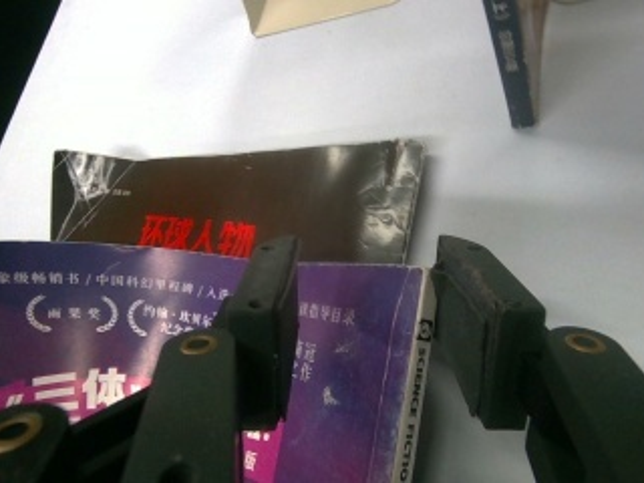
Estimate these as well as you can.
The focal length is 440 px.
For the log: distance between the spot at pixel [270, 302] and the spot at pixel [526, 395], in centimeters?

I'd say 4.4 centimeters.

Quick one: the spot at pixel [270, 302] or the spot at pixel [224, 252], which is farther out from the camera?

The spot at pixel [224, 252] lies farther out.

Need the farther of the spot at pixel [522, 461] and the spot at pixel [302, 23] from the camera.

The spot at pixel [302, 23] is the farther one.

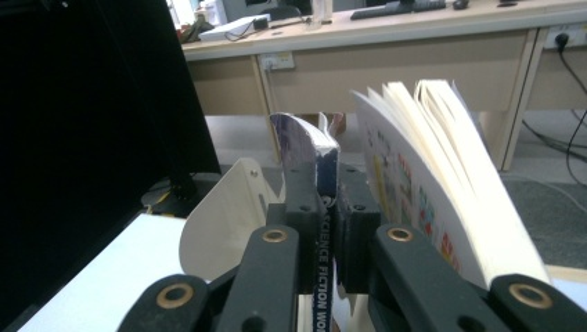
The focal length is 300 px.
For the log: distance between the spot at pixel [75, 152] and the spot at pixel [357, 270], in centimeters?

I'd say 147.8 centimeters.

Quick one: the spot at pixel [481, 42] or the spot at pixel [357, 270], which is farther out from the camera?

The spot at pixel [481, 42] lies farther out.

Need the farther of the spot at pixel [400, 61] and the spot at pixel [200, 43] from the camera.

The spot at pixel [200, 43] is the farther one.

